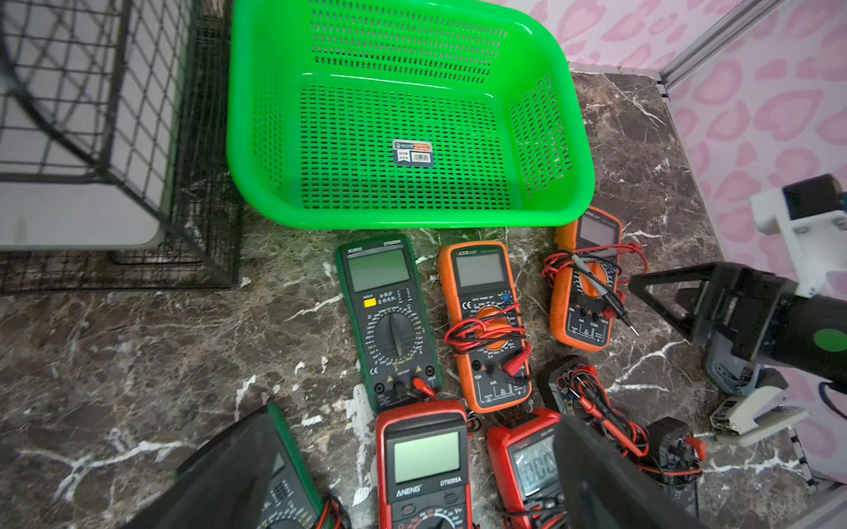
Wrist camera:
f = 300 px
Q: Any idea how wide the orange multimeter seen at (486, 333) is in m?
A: 0.087 m
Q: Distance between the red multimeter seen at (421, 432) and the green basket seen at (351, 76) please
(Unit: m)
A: 0.406 m
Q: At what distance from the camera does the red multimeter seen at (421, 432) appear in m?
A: 0.268 m
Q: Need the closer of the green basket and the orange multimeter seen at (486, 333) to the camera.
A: the orange multimeter
